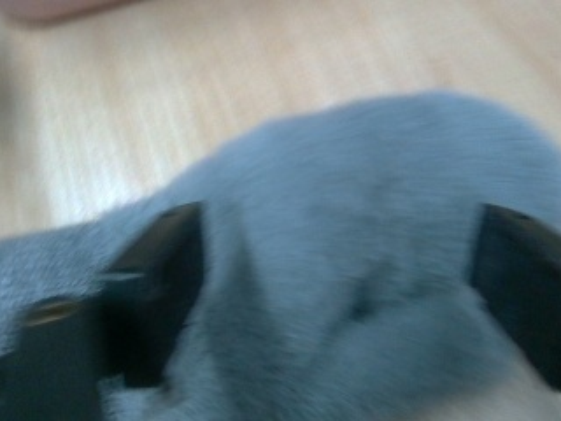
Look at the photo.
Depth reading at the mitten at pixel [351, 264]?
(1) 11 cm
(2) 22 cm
(1) 11 cm
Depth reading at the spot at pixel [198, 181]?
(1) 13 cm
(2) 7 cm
(1) 13 cm
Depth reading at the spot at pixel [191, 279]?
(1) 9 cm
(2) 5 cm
(1) 9 cm
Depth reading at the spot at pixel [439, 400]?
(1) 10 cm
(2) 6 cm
(1) 10 cm
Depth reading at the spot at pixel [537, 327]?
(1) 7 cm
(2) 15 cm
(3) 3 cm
(1) 7 cm
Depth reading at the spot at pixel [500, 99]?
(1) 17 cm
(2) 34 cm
(1) 17 cm
